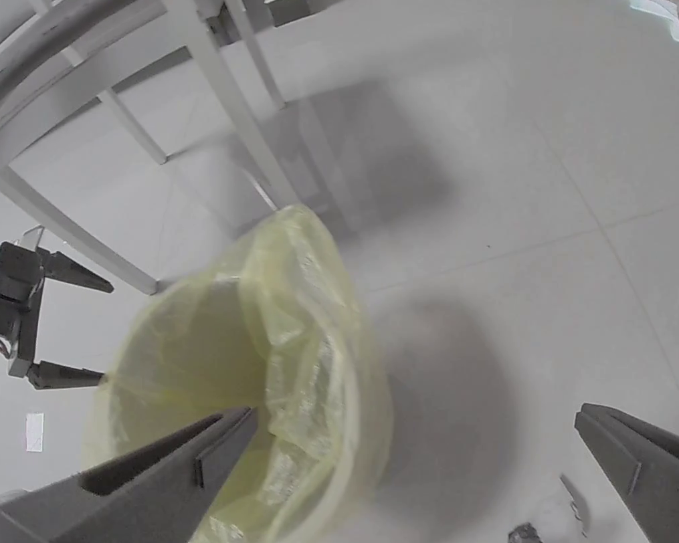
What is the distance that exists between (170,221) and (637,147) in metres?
0.952

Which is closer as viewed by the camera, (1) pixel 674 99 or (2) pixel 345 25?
(1) pixel 674 99

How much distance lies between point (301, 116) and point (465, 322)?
580mm

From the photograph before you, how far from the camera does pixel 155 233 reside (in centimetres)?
72.4

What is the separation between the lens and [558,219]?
1.534 ft

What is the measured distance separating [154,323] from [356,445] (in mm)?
201

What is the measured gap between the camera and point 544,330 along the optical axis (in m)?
0.411

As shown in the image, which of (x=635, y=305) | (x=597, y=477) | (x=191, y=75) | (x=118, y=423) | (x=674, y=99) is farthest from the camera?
(x=191, y=75)

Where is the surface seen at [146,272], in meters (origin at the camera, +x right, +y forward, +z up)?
(-0.390, 0.680, -0.007)

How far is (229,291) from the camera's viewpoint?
0.977 feet

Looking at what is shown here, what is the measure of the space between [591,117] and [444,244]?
421 mm

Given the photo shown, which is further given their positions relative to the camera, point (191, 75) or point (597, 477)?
point (191, 75)

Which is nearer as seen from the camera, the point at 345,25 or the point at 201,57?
the point at 201,57

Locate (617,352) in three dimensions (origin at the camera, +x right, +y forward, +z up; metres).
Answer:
(0.360, 0.364, -0.116)

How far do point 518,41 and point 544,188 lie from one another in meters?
0.505

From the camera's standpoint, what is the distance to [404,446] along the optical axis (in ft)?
1.354

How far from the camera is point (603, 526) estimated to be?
28.8cm

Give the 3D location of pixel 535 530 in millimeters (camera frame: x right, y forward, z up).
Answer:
(213, 317, -315)

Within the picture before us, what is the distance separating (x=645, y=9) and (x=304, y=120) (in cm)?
115.6

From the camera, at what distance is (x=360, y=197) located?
598 millimetres

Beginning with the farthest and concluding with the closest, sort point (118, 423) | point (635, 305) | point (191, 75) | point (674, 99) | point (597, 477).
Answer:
point (191, 75) > point (674, 99) > point (635, 305) > point (597, 477) > point (118, 423)

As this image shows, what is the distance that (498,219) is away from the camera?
1.641 feet

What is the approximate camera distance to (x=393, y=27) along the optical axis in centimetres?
85.2
